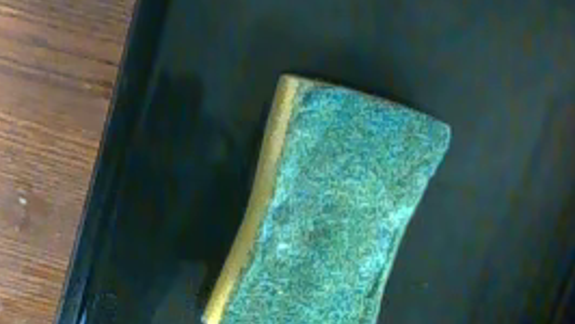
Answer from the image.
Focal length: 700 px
[INFO] the point at [243, 303] z-depth: 9.3 in
[INFO] 3D dist the point at [165, 238] to the point at [176, 37]: 2.8 in
[INFO] range to the point at [55, 14]: 9.6 in
[INFO] real distance the point at [78, 72] to the point at [243, 303]: 3.9 in
[INFO] sensor-to-point at [81, 258] distance: 9.2 in
[INFO] true distance the point at [81, 258] to the point at [55, 14]: 3.4 in
